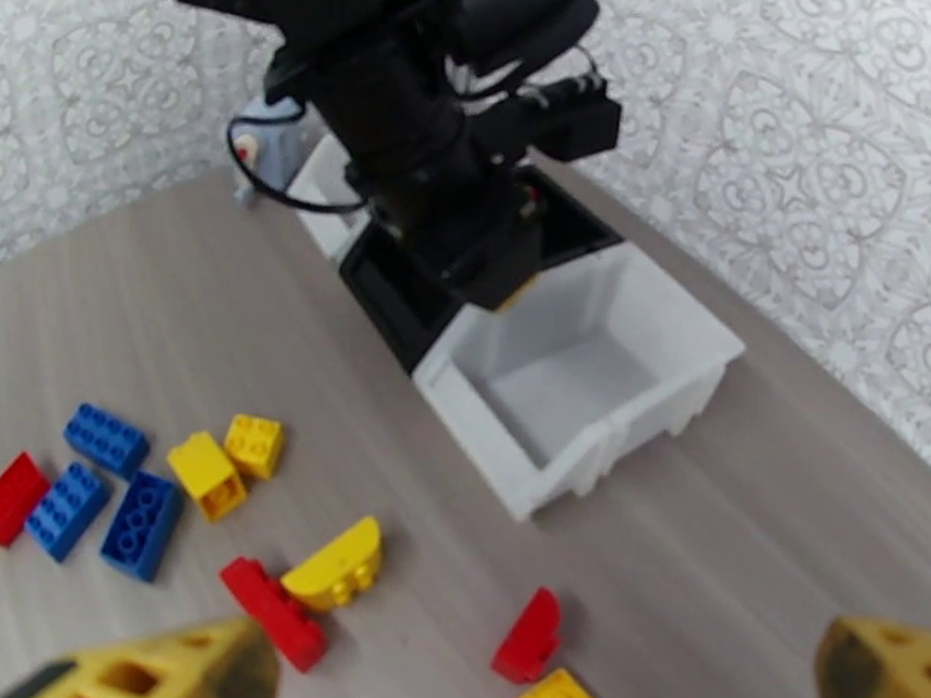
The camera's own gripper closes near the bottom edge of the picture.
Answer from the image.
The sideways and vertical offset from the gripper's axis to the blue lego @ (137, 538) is 0.247 meters left and 0.142 meters down.
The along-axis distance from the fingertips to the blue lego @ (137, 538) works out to 0.150 meters.
